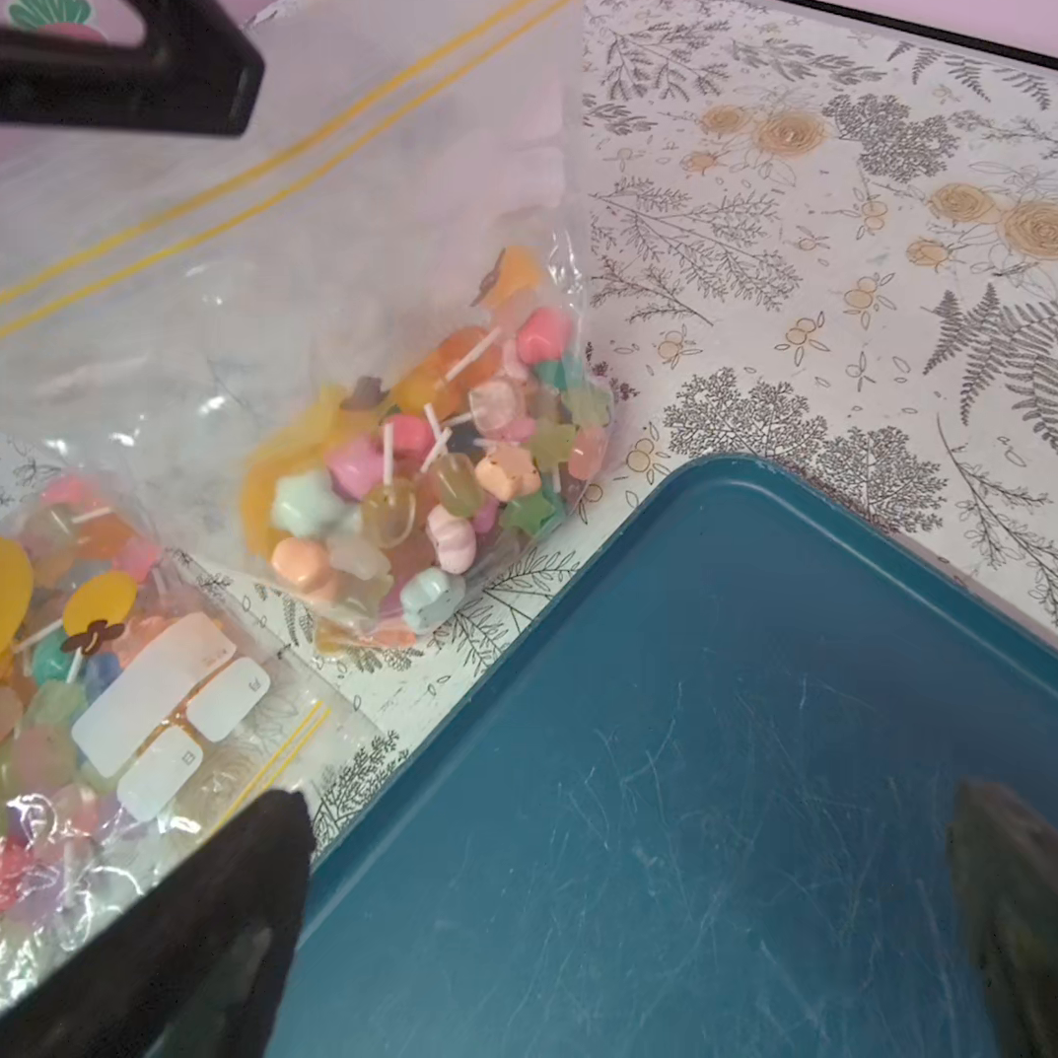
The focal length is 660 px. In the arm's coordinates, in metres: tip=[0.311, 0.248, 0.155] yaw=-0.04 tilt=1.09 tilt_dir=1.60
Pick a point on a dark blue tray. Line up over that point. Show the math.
Dark blue tray: at (647, 867)
Going straight down, the gripper lands at: (682, 902)
Error right in the image ~ -0.010 m
Error up in the image ~ 0.009 m
Image right, in the arm's axes = (cos(yaw), sin(yaw)) = (cos(-0.04), sin(-0.04)) = (0.999, -0.040)
Image up, in the arm's axes = (-sin(yaw), cos(yaw)) = (0.040, 0.999)
Move = error right * image right + error up * image up = -0.010 * (0.999, -0.040) + 0.009 * (0.040, 0.999) = (-0.010, 0.009) m
New position = tip + move = (0.311, 0.248) + (-0.010, 0.009) = (0.301, 0.257) m
Distance to move = sqrt((-0.010)**2 + 0.009**2) = 0.013 m
Lined up before moving (within 0.02 m)? 0.013 < 0.02, so yes
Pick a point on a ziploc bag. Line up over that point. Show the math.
Ziploc bag: at (61, 715)
Going straight down, the gripper lands at: (682, 902)
Error right in the image ~ -0.234 m
Error up in the image ~ 0.056 m
Image right, in the arm's axes = (cos(yaw), sin(yaw)) = (cos(-0.04), sin(-0.04)) = (0.999, -0.040)
Image up, in the arm's axes = (-sin(yaw), cos(yaw)) = (0.040, 0.999)
Move = error right * image right + error up * image up = -0.234 * (0.999, -0.040) + 0.056 * (0.040, 0.999) = (-0.232, 0.065) m
New position = tip + move = (0.311, 0.248) + (-0.232, 0.065) = (0.079, 0.313) m
Distance to move = sqrt((-0.232)**2 + 0.065**2) = 0.241 m
Lined up before moving (within 0.02 m)? 0.241 >= 0.02, so no
